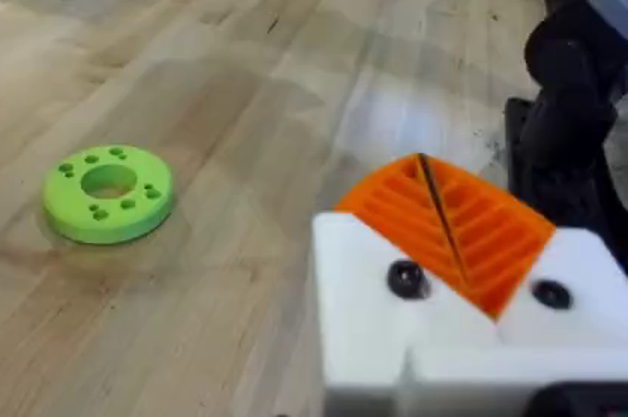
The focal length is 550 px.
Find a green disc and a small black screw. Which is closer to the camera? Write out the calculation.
Green disc: pixel (108, 189), depth: about 40.1 cm
Small black screw: pixel (406, 275), depth: about 11.4 cm
Comparison: 11.4 < 40.1
Closer: small black screw
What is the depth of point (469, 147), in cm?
50.2
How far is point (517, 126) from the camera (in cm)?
50.9
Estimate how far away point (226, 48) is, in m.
0.604
